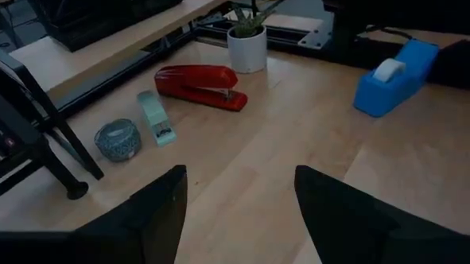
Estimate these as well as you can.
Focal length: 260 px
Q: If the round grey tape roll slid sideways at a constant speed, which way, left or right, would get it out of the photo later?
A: right
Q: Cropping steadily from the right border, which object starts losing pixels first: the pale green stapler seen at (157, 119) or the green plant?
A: the green plant
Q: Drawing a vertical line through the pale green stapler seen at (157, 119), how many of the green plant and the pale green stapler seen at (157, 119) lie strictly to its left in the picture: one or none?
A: none
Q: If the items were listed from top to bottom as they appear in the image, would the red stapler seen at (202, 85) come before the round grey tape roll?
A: yes
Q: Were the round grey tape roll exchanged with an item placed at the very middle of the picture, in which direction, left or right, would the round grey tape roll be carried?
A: right
